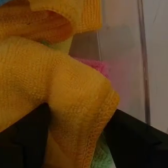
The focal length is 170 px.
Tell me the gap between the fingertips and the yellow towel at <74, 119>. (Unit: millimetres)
It's 24 millimetres.

